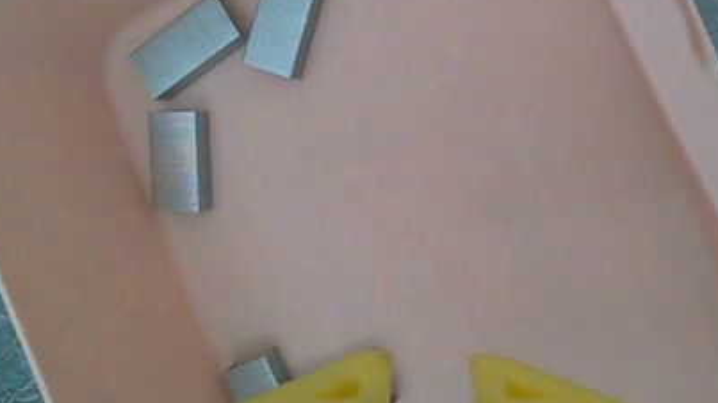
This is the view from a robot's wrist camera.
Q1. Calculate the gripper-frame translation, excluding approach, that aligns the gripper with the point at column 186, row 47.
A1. The gripper is lined up with the point at column 186, row 47 once it moves 5.9 cm to the left and 1.8 cm up.

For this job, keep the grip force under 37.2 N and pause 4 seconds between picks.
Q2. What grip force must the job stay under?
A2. 37.2 N

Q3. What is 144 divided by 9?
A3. It is 16.

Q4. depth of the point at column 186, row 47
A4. The image puts the point at column 186, row 47 at a depth of 16.3 cm.

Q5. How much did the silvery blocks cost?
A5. I can't tell their price from the photo.

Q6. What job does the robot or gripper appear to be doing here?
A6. It seems to be picking up or placing small silvery blocks in a container.

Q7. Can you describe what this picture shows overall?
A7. Several small silvery rectangular blocks lie in a pale pinkish container, mostly toward its left side. Two yellow gripper fingers reach in from the bottom edge. A bit of greenish surface shows outside the container at the corners.

